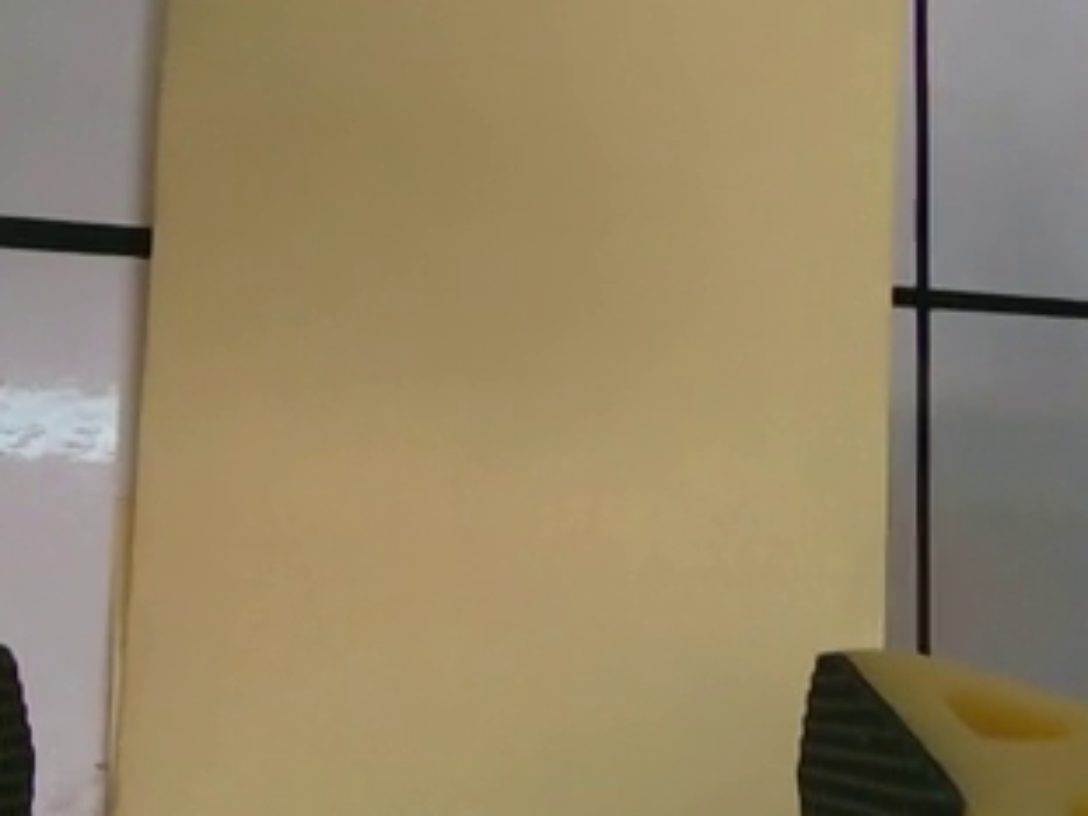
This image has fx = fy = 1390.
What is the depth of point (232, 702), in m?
0.178
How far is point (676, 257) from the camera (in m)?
0.189
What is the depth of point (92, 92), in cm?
17.7
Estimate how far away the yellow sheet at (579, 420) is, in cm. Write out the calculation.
Physical size: about 10.1 cm
Edges: (146, 398), (883, 437)
Size in the image = sqrt((883 - 146)^2 + (437 - 398)^2) = 738 px
Distance from the camera = focal length * physical size / size in the image = 1390 * 10.1 / 738 = 19.0 cm
